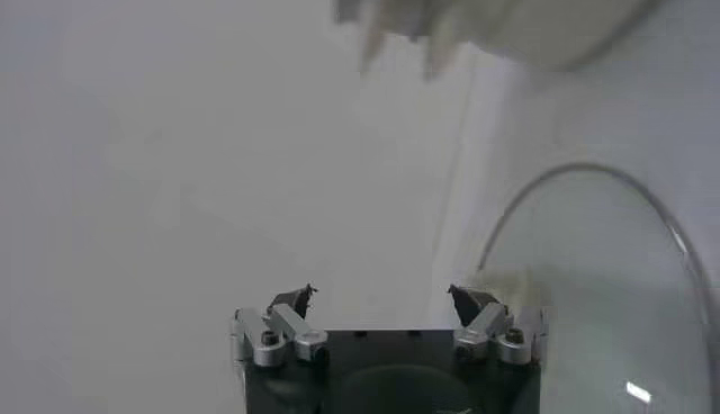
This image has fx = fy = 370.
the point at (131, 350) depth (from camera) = 24.1 inches
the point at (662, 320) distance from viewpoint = 8.1 inches
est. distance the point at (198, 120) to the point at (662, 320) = 25.0 inches
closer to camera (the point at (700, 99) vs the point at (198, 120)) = the point at (700, 99)
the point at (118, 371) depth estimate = 24.1 inches
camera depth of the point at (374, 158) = 25.6 inches
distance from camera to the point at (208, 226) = 24.5 inches
